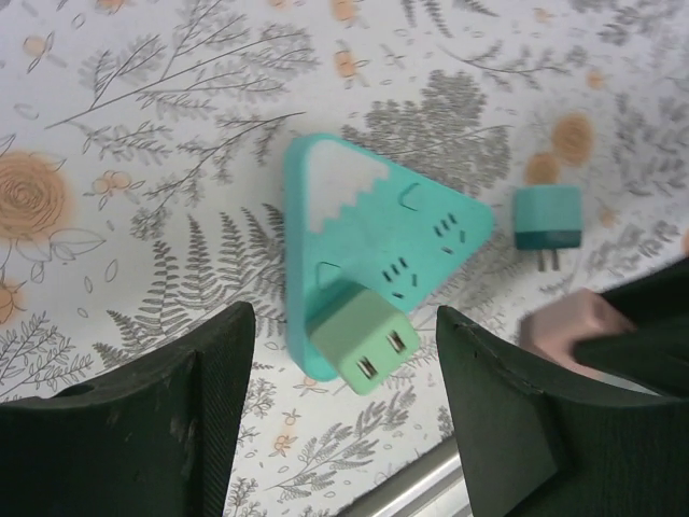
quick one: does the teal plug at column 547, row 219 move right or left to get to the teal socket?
Left.
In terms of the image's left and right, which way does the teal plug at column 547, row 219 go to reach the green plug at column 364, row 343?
Left.
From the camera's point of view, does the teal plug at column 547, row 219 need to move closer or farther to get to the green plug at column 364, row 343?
Closer.
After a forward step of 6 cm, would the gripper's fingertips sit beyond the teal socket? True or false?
False.
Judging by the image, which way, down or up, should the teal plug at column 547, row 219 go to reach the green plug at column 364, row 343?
Down.
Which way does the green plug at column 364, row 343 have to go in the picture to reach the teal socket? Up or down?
Up.
